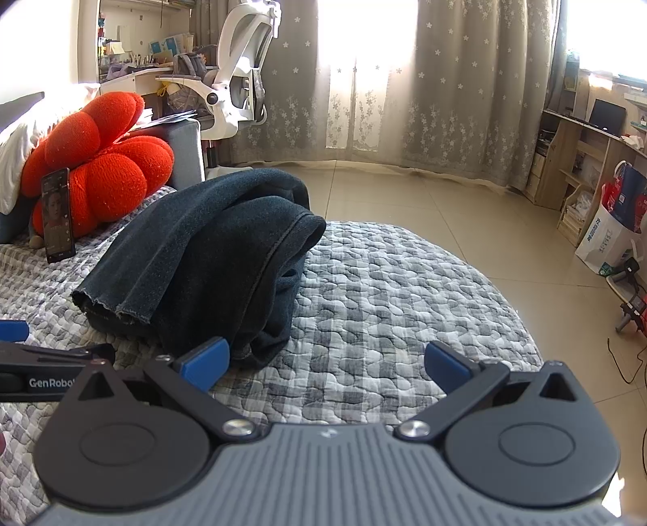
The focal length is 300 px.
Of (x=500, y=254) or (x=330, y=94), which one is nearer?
(x=500, y=254)

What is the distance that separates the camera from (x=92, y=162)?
43.6 centimetres

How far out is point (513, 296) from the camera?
0.97 metres

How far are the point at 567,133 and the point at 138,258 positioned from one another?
2405mm

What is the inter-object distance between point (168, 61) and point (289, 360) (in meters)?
2.07

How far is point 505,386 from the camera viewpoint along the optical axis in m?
0.07

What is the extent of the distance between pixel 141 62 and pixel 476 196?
230.3 centimetres

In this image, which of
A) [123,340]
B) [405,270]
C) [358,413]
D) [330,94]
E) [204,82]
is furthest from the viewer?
[330,94]

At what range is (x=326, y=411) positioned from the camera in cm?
21.9

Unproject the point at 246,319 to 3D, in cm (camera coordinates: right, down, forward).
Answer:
(-4.9, 3.1, 17.7)

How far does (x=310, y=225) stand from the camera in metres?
0.20

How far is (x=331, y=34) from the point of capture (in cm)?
143.5

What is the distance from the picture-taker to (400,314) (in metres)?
0.32

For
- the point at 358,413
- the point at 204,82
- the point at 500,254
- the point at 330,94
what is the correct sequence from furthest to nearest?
1. the point at 330,94
2. the point at 500,254
3. the point at 204,82
4. the point at 358,413

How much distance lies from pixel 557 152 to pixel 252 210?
2.28 metres

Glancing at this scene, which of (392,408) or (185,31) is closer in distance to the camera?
(392,408)

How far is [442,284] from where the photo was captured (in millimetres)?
370

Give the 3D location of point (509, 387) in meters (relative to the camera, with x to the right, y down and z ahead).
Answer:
(0.051, 0.033, 0.068)

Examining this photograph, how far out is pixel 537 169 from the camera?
1.68 meters

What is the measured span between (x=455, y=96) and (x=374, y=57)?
0.57 metres

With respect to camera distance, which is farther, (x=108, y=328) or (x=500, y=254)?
(x=500, y=254)

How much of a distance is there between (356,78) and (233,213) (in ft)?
6.04

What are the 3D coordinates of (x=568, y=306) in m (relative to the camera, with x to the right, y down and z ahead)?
(0.981, 0.152, 0.919)
